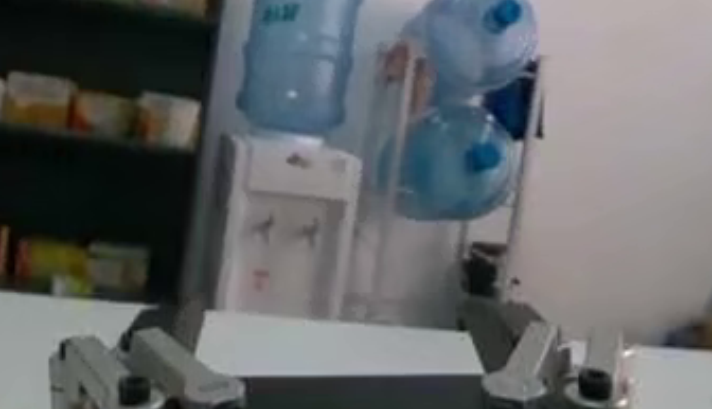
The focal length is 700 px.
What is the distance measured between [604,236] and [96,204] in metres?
1.559

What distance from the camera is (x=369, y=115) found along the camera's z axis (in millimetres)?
1903

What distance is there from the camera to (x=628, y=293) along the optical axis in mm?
2358

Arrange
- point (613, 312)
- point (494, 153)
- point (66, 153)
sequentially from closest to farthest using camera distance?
point (494, 153) < point (66, 153) < point (613, 312)

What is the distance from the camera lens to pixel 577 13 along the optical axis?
2.118 meters

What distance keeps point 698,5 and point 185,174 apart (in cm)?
168.6

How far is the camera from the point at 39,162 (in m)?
1.732

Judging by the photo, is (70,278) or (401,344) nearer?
(401,344)

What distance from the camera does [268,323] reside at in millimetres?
617

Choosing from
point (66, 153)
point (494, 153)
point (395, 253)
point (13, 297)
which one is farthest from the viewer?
point (395, 253)

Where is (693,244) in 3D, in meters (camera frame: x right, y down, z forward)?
(1.115, 0.127, 2.397)

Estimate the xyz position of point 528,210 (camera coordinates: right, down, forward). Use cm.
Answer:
(52.8, 1.4, 219.8)

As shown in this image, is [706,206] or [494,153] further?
[706,206]

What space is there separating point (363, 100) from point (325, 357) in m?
1.414

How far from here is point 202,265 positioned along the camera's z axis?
169.7cm

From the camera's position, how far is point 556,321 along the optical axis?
2297 mm

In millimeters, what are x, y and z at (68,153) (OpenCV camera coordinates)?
(-744, -132, 1747)

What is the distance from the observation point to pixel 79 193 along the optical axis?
5.817 ft

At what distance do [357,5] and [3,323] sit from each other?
1.281m

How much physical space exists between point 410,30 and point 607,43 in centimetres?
73.3

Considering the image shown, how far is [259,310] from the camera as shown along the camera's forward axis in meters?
1.631

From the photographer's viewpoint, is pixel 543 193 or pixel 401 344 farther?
pixel 543 193

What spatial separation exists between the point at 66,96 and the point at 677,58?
184.1 centimetres
